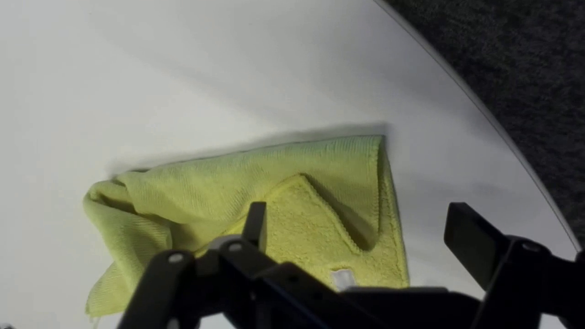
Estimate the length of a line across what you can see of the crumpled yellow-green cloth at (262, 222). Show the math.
Actual span ≈ 20.7 cm
Edge pixels: (103, 239), (397, 209)
Apparent span = √((397 − 103)² + (239 − 209)²) = 296 px
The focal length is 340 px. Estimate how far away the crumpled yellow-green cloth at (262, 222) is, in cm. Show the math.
Distance from the camera = focal length × actual span ÷ apparent span = 340 × 20.7 ÷ 296 = 23.8 cm
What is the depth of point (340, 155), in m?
0.203
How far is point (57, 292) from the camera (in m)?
0.412
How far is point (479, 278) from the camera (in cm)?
13.3
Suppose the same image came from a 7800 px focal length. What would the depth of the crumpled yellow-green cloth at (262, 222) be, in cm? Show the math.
Distance from the camera = focal length × actual span ÷ apparent span = 7800 × 20.7 ÷ 296 = 545.5 cm
